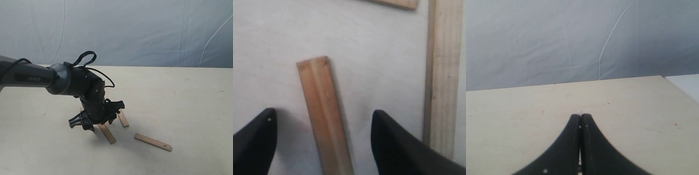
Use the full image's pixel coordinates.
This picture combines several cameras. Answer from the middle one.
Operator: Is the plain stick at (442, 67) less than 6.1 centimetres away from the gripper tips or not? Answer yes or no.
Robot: No.
